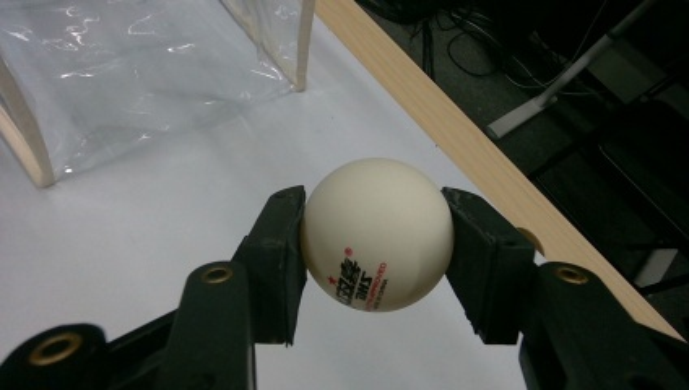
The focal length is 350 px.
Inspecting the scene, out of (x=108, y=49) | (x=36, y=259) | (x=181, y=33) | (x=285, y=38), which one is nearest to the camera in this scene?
(x=36, y=259)

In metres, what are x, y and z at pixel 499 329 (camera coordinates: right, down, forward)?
(0.033, 0.029, 0.075)

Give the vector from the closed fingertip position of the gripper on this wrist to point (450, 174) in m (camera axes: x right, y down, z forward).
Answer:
(0.105, -0.028, 0.263)

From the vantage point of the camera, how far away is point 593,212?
1.34 meters

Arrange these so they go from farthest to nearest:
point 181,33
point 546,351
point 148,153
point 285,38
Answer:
1. point 285,38
2. point 181,33
3. point 148,153
4. point 546,351

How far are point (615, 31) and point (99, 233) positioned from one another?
1539mm

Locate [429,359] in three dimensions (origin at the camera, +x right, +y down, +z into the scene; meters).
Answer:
(0.068, 0.130, 0.277)

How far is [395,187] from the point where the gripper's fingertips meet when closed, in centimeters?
3.3

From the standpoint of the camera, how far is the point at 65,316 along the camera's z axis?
229mm

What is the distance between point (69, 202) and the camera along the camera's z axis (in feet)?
0.86

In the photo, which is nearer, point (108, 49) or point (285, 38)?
point (108, 49)

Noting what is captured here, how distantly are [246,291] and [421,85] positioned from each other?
44.8 cm

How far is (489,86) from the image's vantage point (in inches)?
59.79

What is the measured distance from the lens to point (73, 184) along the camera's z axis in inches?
10.59

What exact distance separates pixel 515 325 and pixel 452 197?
34mm

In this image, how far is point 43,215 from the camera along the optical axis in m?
0.25

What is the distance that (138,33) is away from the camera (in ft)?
1.17

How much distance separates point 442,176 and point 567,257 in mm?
171

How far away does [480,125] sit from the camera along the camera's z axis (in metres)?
1.39

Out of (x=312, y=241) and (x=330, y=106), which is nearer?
(x=312, y=241)

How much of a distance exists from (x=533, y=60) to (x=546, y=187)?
698mm

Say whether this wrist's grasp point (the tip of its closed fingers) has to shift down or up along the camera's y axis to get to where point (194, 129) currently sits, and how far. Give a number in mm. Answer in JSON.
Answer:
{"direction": "up", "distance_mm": 66}

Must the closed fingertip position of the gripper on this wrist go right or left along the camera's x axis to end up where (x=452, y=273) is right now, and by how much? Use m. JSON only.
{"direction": "right", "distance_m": 0.018}

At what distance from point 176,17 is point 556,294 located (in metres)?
0.44

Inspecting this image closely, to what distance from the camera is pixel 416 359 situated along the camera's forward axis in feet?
0.90

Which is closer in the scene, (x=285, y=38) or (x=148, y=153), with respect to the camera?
(x=148, y=153)

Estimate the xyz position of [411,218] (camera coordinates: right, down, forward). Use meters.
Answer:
(0.015, 0.005, 0.078)
